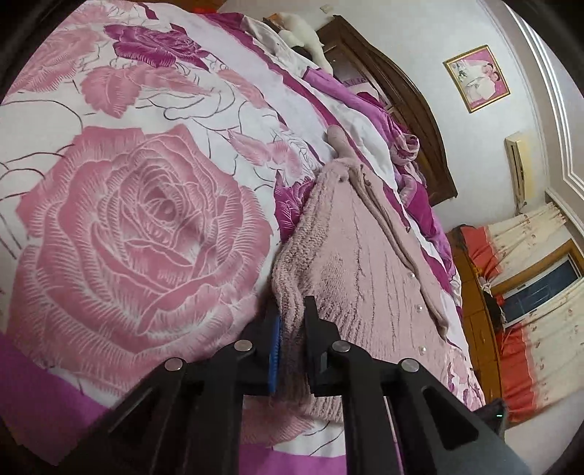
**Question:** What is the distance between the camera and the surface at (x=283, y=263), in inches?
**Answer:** 4.5 in

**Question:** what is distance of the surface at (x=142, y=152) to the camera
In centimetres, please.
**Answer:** 7.3 cm

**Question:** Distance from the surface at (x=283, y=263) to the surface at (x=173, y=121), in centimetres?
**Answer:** 9.5 cm

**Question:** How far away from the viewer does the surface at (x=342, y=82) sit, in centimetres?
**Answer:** 142.1 cm

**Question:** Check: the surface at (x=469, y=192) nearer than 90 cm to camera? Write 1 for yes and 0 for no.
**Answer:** 0

